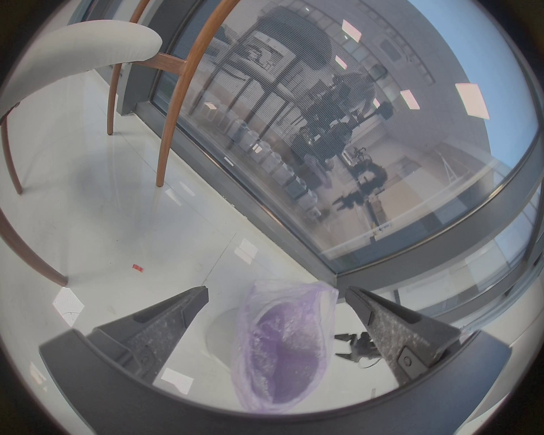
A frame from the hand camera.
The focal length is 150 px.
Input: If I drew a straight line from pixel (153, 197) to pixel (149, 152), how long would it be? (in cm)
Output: Around 21.2cm
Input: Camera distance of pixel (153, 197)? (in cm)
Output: Around 40.4cm
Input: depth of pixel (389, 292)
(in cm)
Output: Around 52.8cm
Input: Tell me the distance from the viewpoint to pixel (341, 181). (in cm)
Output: Around 51.3cm
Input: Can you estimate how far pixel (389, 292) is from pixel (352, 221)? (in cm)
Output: Around 39.5cm
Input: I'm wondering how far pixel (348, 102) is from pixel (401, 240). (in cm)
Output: Around 64.2cm
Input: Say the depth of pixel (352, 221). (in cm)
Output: Around 59.4cm
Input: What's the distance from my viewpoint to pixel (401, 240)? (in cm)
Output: Around 56.2cm
